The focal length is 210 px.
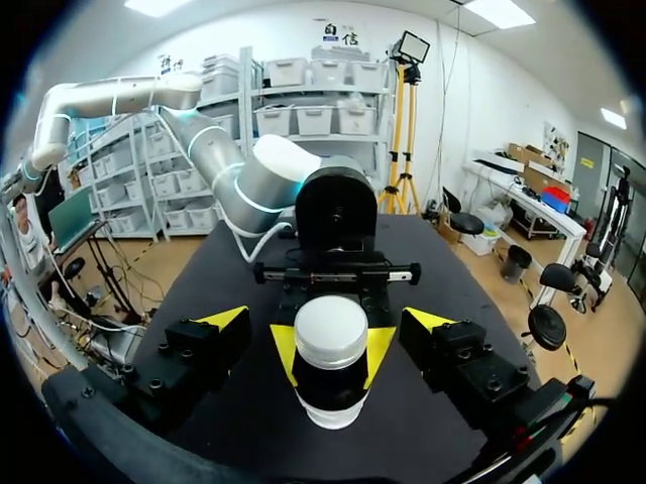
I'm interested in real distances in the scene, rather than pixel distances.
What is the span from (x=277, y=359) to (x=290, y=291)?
0.574 feet

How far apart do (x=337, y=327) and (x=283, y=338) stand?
42 mm

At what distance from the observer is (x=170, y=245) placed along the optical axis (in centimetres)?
182.8

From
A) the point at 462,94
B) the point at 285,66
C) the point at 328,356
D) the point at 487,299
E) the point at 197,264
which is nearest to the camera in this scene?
the point at 328,356

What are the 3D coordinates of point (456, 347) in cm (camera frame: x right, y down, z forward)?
(4.9, 4.2, 6.2)

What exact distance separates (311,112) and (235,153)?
4.253ft

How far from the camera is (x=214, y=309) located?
0.339 meters

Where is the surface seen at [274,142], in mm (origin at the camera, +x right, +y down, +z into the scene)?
(-80, -142, 291)

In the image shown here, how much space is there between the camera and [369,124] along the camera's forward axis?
1468mm

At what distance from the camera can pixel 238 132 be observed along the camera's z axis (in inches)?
61.50

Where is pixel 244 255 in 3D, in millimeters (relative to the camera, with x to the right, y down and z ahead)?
(-162, 37, 393)

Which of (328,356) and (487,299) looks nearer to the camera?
(328,356)

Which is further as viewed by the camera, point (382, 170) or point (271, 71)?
point (382, 170)

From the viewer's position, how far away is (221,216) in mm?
1812

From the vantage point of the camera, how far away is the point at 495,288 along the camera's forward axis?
134.2 centimetres

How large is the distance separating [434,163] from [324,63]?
5.342ft

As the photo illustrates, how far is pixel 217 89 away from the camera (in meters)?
1.234

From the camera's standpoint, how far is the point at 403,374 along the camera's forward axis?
23.8 centimetres

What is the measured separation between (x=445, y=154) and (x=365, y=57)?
4.616ft

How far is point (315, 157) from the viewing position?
1.117ft

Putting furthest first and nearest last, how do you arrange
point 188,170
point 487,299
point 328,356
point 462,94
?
point 462,94
point 188,170
point 487,299
point 328,356

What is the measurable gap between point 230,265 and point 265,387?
0.302 m

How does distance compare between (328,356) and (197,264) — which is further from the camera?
(197,264)
